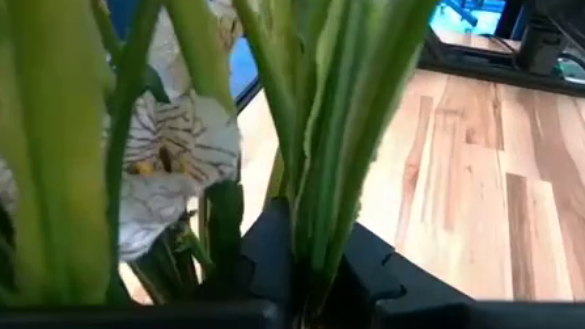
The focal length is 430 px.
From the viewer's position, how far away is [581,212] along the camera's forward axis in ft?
1.432

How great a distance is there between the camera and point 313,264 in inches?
3.28

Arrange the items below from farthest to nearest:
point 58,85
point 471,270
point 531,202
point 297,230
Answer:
point 531,202
point 471,270
point 297,230
point 58,85

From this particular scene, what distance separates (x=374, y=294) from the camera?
0.063 m

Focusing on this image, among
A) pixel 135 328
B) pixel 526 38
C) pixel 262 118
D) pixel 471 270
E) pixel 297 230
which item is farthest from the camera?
pixel 526 38

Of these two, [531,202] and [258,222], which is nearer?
[258,222]

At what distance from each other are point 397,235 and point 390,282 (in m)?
0.347

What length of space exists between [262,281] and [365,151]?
28mm

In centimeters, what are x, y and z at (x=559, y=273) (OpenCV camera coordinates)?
(22.4, 9.1, 37.6)

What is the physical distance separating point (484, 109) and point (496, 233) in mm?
240

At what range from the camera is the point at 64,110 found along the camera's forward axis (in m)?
0.062

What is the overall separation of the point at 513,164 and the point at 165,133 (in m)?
0.479

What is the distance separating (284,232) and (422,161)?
1.419ft

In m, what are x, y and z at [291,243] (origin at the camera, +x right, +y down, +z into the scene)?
(0.000, 0.014, 0.080)

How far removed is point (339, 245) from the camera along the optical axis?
7.8cm

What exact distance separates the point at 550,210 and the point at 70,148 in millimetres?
474

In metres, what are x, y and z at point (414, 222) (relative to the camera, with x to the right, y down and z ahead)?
(0.114, 0.054, 0.415)

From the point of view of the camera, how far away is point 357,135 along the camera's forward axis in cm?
7.4

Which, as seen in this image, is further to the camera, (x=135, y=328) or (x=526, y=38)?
(x=526, y=38)

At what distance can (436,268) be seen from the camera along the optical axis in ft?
1.225

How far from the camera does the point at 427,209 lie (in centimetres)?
43.0

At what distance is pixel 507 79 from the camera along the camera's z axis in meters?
0.650

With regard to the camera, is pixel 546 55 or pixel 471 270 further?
pixel 546 55
